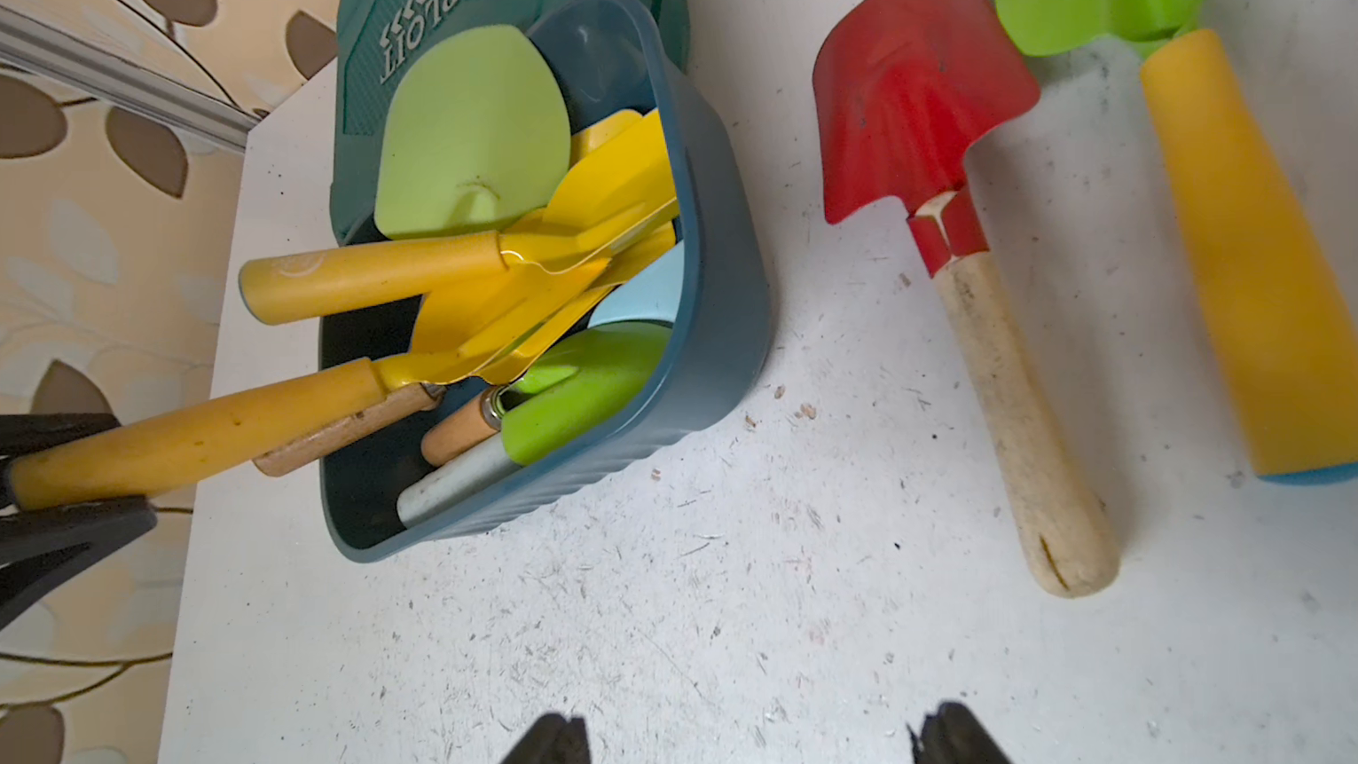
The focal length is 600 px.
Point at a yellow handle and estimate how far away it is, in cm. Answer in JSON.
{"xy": [1257, 257], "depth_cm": 13.5}
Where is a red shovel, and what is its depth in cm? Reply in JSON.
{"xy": [914, 89], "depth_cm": 18.5}
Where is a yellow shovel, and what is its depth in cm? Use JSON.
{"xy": [195, 442], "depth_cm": 20.0}
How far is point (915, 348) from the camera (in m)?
0.20
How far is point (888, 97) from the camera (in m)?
0.19
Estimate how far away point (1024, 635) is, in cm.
17.4
